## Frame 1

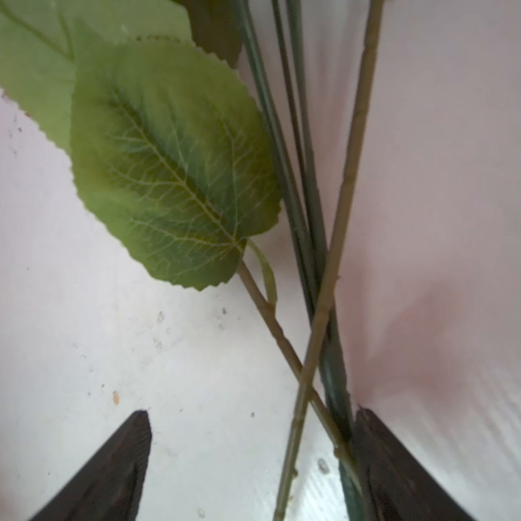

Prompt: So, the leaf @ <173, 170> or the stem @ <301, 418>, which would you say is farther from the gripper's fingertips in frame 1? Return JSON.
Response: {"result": "leaf"}

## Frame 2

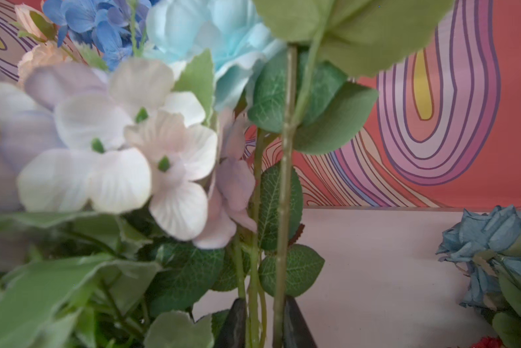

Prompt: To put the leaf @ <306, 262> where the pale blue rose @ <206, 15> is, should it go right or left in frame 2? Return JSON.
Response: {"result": "left"}

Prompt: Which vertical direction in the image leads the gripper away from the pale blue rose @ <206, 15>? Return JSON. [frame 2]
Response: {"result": "down"}

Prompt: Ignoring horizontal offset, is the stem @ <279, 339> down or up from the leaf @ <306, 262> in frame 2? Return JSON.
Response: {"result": "down"}

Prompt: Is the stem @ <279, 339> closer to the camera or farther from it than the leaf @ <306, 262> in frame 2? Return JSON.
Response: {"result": "closer"}

